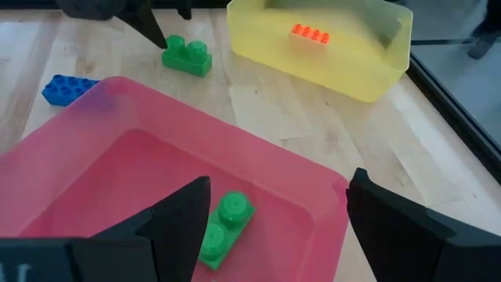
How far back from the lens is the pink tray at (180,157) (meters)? 0.278 meters
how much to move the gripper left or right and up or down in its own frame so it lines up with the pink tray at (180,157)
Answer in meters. 0.089 meters left; 0.057 meters down
